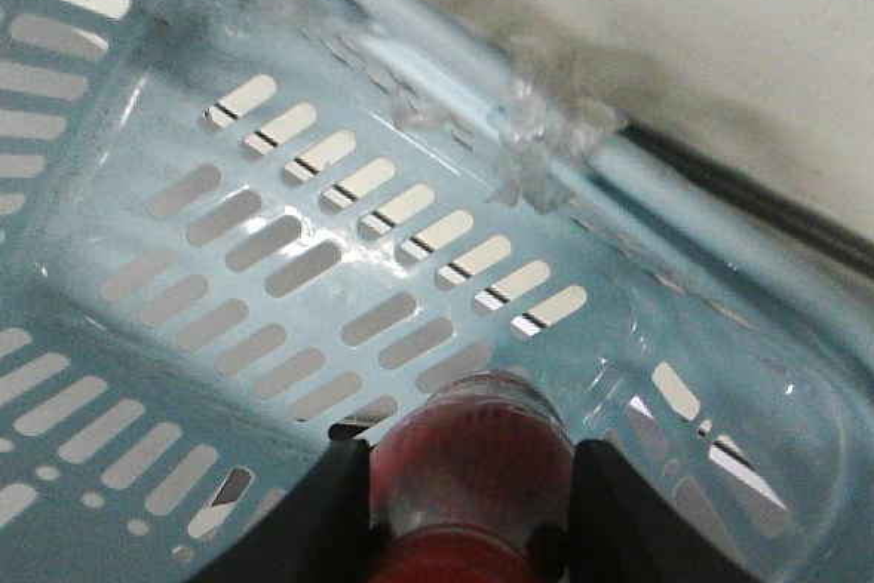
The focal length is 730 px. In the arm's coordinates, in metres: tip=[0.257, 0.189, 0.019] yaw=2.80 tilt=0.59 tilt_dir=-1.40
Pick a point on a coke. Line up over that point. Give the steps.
Coke: pixel (472, 469)
Spot straight below the gripper: (471, 492)
Offset right in the picture ≈ 0.002 m
Offset up in the picture ≈ 0.004 m
Picture right, in the arm's axes = (cos(yaw), sin(yaw)) = (cos(2.80), sin(2.80)) = (-0.942, 0.335)
Picture up, in the arm's axes = (-sin(yaw), cos(yaw)) = (-0.335, -0.942)
Move = offset right × picture right + offset up × picture up = 0.002 × (-0.942, 0.335) + 0.004 × (-0.335, -0.942) = (-0.003, -0.003) m
Target = tip + move = (0.257, 0.189) + (-0.003, -0.003) = (0.254, 0.186) m
Distance to move = √((-0.003)² + (-0.003)²) = 0.004 m
Already lined up (within 0.02 m)? 0.004 < 0.02, so yes
